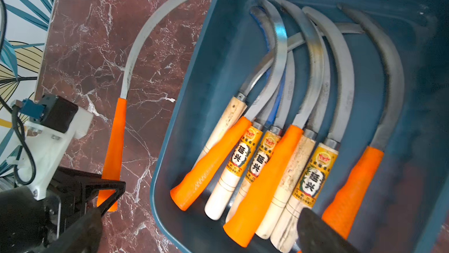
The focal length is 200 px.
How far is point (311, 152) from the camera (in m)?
0.24
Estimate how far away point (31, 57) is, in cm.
56.4
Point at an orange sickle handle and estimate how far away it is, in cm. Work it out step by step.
Pixel: (184, 194)
Opposite edges: (175, 203), (251, 123)
Span in the image = √((251 − 175)² + (203 − 123)²) = 110 px
Actual span ≈ 14.4 cm
Distance from the camera = focal length × actual span ÷ span in the image = 200 × 14.4 ÷ 110 = 26.2 cm
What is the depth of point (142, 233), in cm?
34.1
